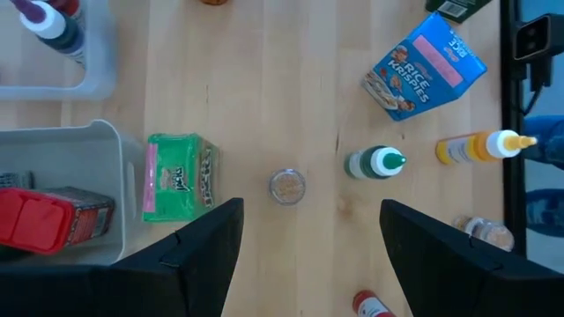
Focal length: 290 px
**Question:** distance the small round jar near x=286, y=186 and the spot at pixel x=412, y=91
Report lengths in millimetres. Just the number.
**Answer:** 165

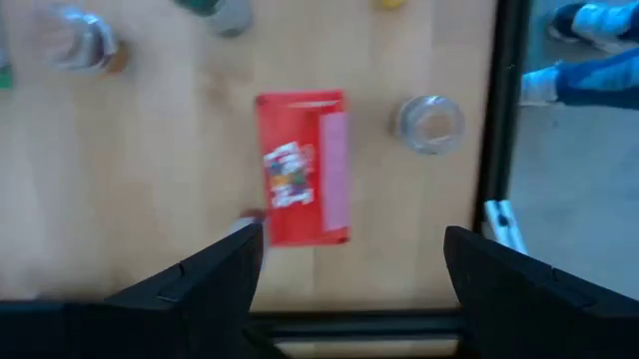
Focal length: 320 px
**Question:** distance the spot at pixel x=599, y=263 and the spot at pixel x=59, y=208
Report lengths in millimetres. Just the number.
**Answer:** 1642

